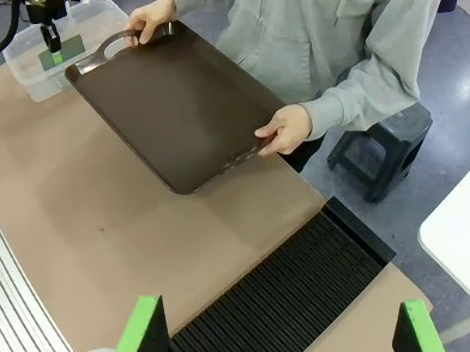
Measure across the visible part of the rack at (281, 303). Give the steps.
True size ≈ 17.4 cm
Edges: (245, 276), (308, 345)
Apparent size = √((308 - 245)² + (345 - 276)²) = 93 px
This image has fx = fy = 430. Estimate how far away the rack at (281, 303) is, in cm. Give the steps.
Distance = focal length · true size / apparent size = 430 · 17.4 / 93 = 80.5 cm
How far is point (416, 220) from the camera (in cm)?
198.5
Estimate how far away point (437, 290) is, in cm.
181.0
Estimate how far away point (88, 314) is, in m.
0.73
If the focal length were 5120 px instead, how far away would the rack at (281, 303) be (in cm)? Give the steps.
Distance = focal length · true size / apparent size = 5120 · 17.4 / 93 = 957.9 cm
